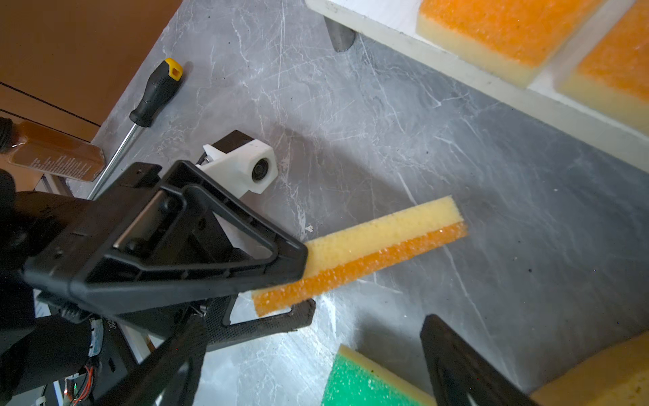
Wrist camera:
Q: If my eyes are on the yellow sponge near (348, 254) and I'm where the camera is, should I glance right or left to spot the orange-topped sponge near (505, 36)?
A: right
Q: Should I tell a person facing the camera to turn to their right from the orange-topped sponge near (505, 36) to find the green sponge near (361, 384)?
A: yes
